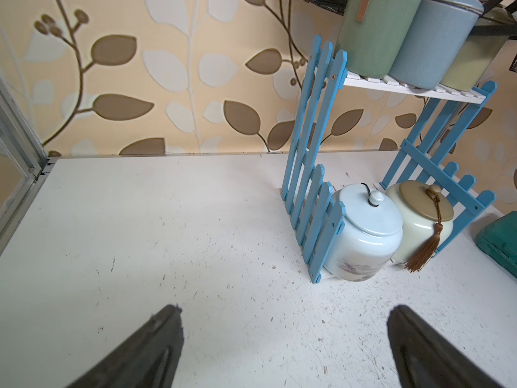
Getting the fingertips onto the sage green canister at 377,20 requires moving 0.098 m to the right, 0.138 m up and 0.227 m forward.
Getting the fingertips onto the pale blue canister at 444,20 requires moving 0.182 m to the right, 0.142 m up and 0.245 m forward.
